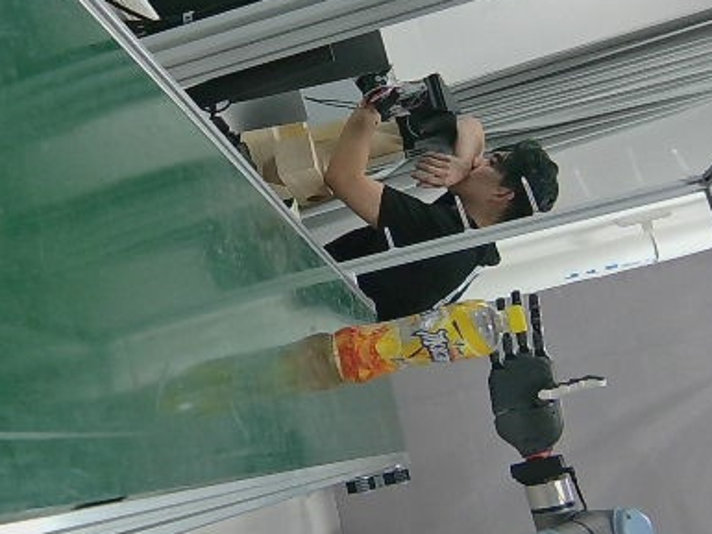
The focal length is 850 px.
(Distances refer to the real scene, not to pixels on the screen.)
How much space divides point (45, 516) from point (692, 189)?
1769 mm

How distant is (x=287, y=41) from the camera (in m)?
0.769

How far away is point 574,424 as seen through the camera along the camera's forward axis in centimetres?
178.5

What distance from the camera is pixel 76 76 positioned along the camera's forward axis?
37.4cm

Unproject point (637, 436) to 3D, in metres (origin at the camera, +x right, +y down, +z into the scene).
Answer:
(0.546, 0.331, 1.757)

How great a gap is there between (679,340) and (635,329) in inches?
3.28

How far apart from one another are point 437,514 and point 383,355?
0.851 m

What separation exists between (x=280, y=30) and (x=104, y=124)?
15.41 inches

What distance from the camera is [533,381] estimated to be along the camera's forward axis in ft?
4.827

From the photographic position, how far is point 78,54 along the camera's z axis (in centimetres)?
38.3

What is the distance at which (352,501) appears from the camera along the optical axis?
1835mm

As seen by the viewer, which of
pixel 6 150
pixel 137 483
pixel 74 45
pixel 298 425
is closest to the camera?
pixel 6 150

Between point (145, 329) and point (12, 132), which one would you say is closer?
point (12, 132)

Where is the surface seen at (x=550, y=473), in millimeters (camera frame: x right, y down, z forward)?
(310, 333, 1437)

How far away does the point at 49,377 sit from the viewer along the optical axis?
0.937ft

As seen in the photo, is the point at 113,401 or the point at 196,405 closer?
the point at 113,401

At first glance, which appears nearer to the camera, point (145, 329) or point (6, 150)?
point (6, 150)

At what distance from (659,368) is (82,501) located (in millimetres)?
1636

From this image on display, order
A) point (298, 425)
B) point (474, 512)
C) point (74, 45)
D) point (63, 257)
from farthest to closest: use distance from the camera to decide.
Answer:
point (474, 512) → point (298, 425) → point (74, 45) → point (63, 257)

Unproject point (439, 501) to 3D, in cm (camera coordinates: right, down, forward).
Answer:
(16.7, 48.0, 180.1)

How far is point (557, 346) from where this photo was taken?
5.951 feet

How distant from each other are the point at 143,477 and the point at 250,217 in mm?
387

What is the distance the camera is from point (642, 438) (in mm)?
1755
